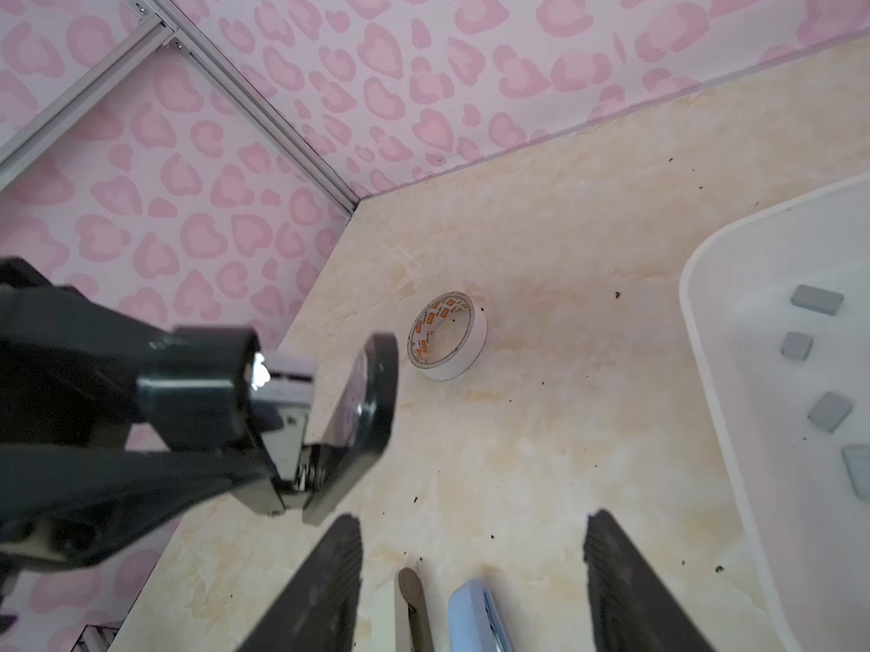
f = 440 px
(1) Where should a robot be, right or left of the white tray at (702,328), to pull it away from the side edge of the picture it's nearest?
Solution: left
(2) The white tray at (702,328) sits toward which compass direction, east or west, if this photo was taken with the camera level and looking north?
Solution: east
